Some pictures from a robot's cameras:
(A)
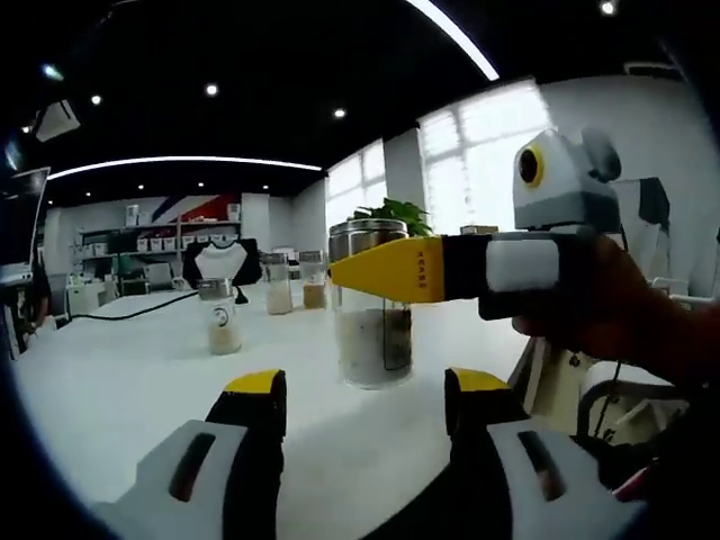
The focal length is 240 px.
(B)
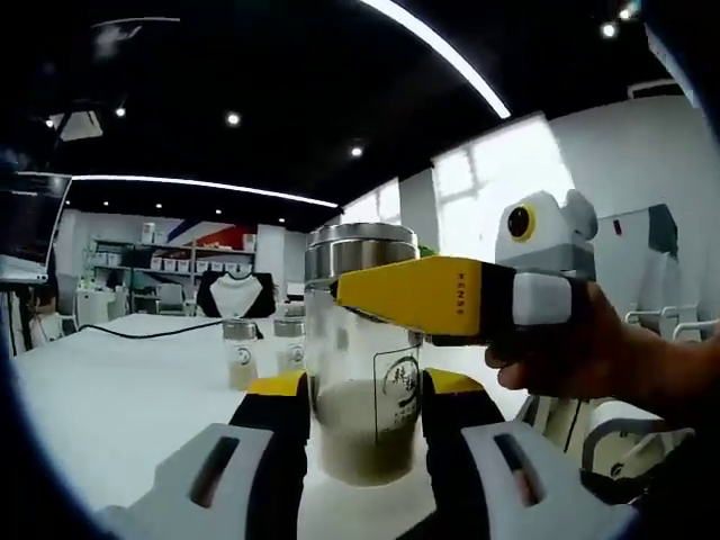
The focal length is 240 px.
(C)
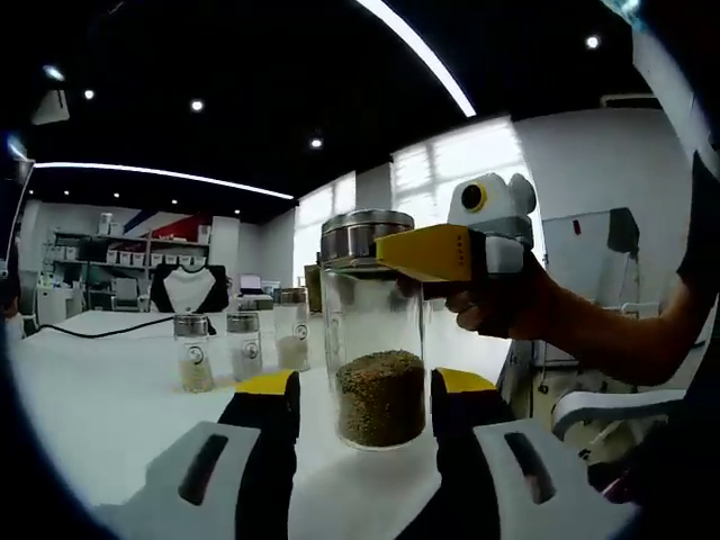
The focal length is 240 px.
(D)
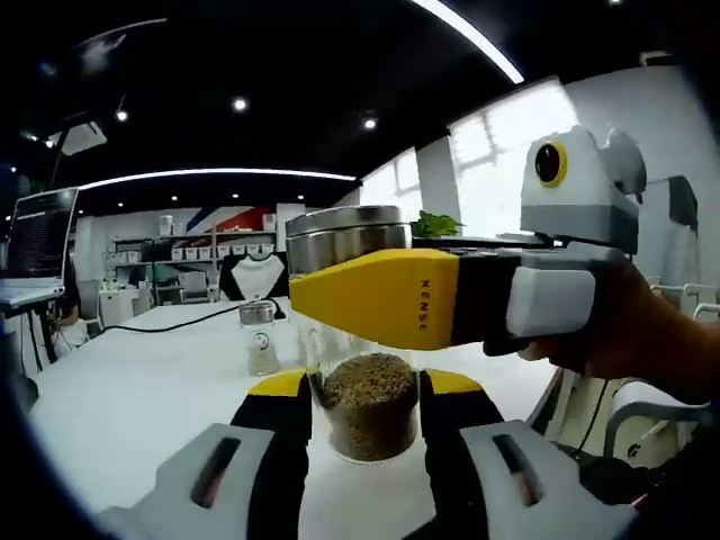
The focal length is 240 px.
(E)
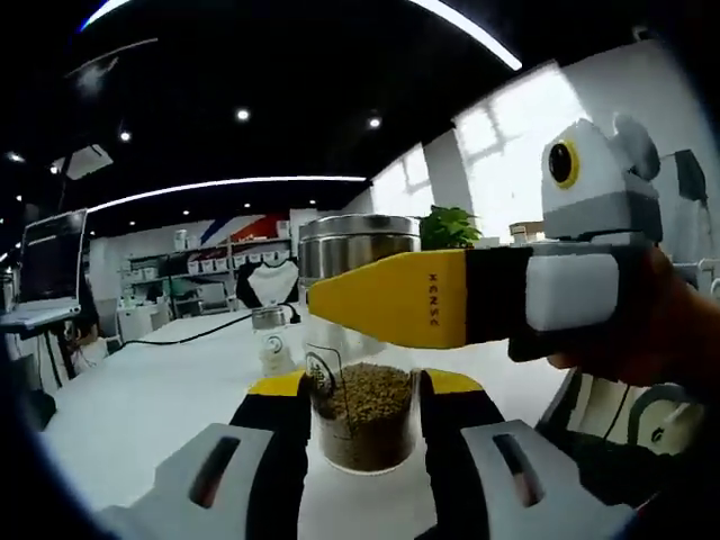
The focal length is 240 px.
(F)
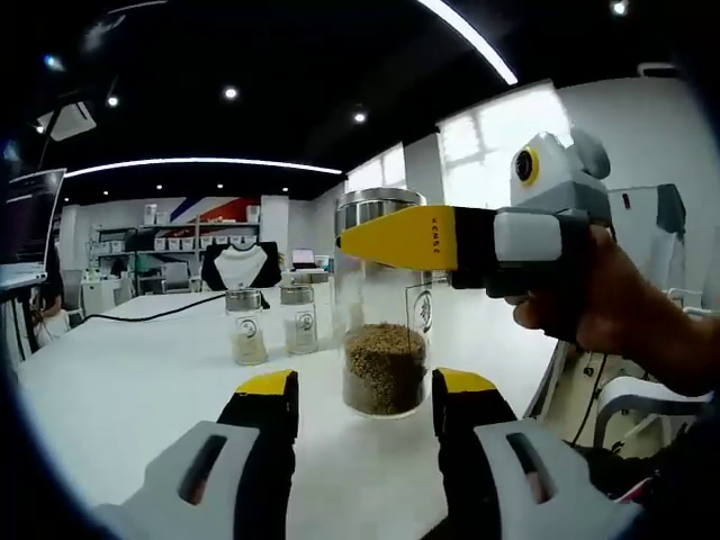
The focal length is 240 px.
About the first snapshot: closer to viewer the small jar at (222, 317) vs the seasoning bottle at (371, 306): seasoning bottle
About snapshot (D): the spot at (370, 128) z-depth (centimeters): 311.8
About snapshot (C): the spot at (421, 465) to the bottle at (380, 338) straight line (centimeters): 10.3
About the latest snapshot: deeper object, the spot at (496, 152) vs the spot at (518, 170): spot at (496, 152)
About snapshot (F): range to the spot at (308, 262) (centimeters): 335.8
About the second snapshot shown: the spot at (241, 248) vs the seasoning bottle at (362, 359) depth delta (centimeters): 470.0
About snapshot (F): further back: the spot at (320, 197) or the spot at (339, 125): spot at (320, 197)
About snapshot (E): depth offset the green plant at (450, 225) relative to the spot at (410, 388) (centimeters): 80.0
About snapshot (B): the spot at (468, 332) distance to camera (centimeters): 6.6
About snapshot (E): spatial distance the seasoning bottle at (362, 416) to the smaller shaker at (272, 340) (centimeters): 21.0
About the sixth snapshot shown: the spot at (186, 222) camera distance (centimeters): 395.5
